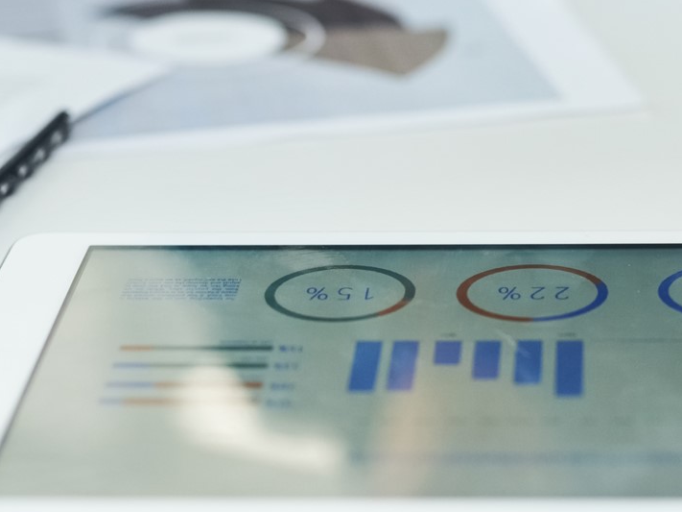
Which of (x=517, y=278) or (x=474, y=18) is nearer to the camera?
(x=517, y=278)

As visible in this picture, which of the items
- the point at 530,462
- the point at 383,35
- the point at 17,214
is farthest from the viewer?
the point at 383,35

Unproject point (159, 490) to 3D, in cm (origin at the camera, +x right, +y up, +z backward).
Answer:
(-4, -5, -33)

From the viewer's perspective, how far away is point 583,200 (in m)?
0.48

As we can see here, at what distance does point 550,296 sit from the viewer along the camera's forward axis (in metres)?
0.40

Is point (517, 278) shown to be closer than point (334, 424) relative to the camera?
No

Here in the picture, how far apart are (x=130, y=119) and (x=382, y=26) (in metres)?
0.14

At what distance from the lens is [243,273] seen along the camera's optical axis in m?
0.42

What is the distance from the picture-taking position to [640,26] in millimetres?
642

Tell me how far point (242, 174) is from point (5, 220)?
0.27ft

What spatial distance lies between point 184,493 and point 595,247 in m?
0.15

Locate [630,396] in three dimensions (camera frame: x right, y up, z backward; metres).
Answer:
(0.07, -0.03, -0.35)

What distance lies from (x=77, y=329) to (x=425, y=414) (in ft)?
0.34

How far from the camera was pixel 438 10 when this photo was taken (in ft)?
2.23

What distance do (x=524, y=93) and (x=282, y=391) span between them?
245mm

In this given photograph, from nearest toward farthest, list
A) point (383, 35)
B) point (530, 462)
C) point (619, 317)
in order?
1. point (530, 462)
2. point (619, 317)
3. point (383, 35)

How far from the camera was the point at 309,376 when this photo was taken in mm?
370

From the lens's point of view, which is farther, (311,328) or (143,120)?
(143,120)

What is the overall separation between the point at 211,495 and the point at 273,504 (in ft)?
0.05

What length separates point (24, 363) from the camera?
15.1 inches

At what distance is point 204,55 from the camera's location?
2.08 feet

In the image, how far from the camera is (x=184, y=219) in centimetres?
48

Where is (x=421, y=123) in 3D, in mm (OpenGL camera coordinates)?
(30, 49, -550)
